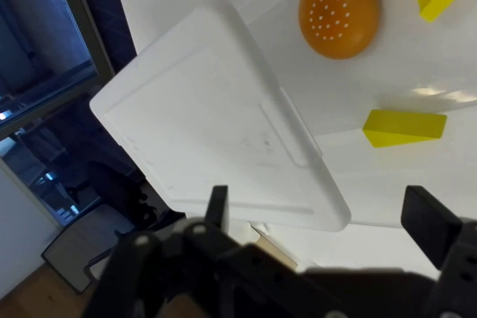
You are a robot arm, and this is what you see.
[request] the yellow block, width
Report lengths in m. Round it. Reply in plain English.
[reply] The estimated width of the yellow block is 0.03 meters.
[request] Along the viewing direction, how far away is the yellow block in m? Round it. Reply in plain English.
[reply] The range from the camera to the yellow block is 0.30 meters.
